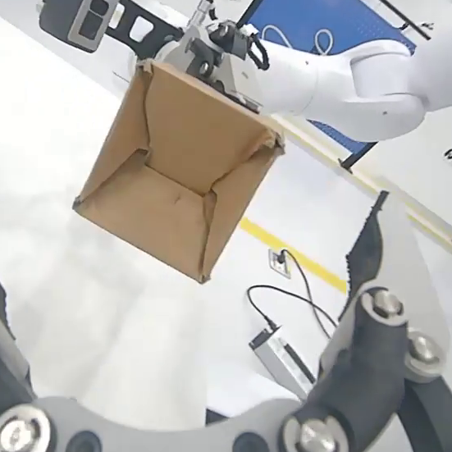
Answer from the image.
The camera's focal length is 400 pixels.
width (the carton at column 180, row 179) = 7.6 cm
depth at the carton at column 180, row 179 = 21.0 cm
